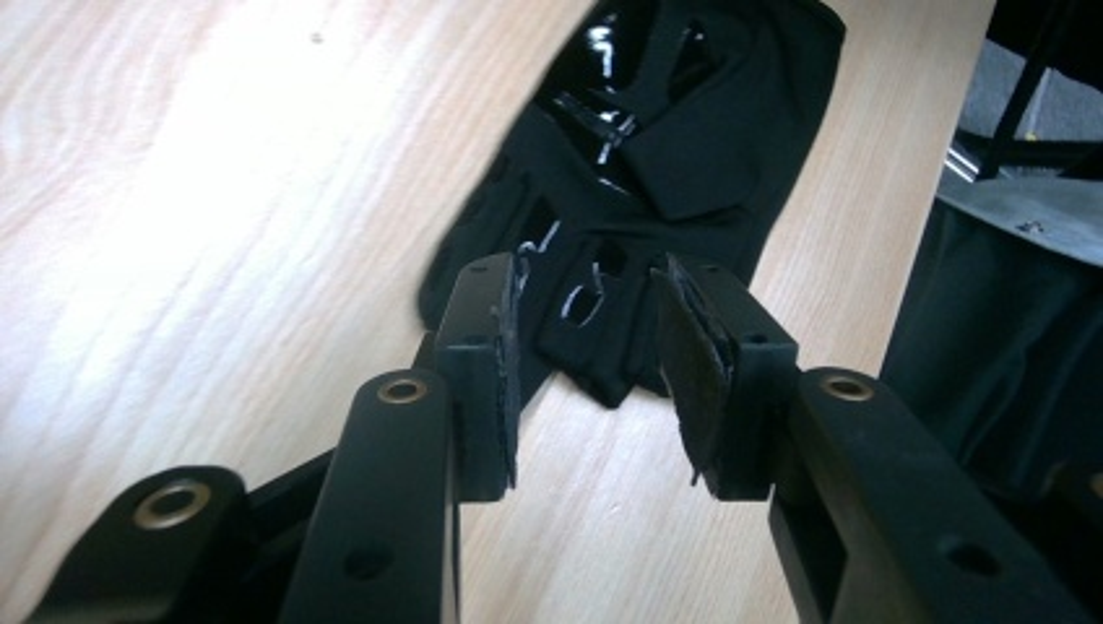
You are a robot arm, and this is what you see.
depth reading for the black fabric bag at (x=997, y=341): 9.4 inches
